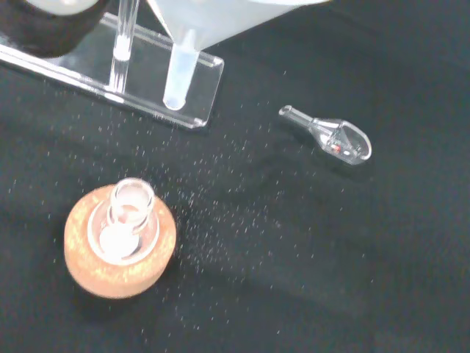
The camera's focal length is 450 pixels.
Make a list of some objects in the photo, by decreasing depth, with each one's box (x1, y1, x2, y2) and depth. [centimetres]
1. glass flask: [279, 105, 372, 165]; 47.9 cm
2. clear acrylic stand: [0, 0, 224, 129]; 45.0 cm
3. glass flask: [87, 178, 159, 265]; 29.6 cm

